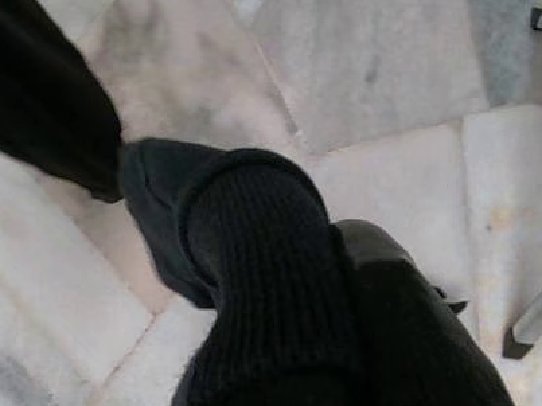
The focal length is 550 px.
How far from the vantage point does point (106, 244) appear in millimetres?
664

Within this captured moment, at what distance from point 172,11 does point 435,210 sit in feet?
1.40

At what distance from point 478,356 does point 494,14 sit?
0.76 m

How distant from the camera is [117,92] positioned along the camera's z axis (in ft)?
2.33

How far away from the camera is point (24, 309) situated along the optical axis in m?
0.65

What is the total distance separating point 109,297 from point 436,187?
421 millimetres

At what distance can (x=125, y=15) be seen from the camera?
0.73 metres

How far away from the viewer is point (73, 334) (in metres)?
0.64

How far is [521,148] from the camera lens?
69.2 centimetres

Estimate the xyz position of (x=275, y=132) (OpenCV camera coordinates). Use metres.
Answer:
(0.004, -0.088, 0.696)

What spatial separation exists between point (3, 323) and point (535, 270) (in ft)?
2.13

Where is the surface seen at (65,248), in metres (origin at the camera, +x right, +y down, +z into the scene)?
(-0.259, 0.057, 0.663)

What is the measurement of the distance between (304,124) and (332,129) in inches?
1.41

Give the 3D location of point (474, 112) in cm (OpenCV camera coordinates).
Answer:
(25.0, -11.1, 70.1)

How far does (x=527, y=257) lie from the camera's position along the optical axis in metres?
0.66

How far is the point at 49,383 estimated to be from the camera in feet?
2.06

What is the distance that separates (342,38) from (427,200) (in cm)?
23.6

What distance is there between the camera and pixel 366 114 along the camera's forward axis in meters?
0.70
